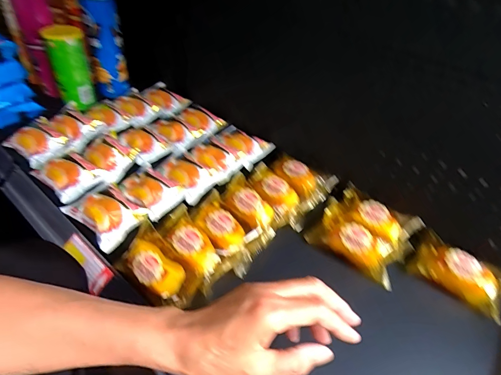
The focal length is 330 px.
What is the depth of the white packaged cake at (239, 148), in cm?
61.3
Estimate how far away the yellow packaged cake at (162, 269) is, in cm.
39.5
